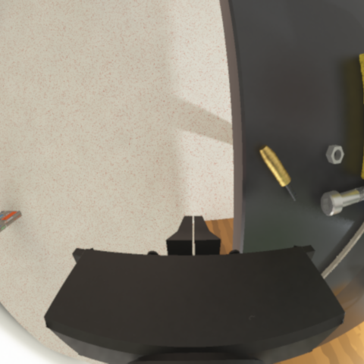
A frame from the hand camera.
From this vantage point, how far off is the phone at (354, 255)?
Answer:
0.132 metres.
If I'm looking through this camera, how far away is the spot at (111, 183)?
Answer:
1.070 metres.
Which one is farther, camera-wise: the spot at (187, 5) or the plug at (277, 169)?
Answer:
The spot at (187, 5).
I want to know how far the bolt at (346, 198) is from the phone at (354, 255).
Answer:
0.098 metres.
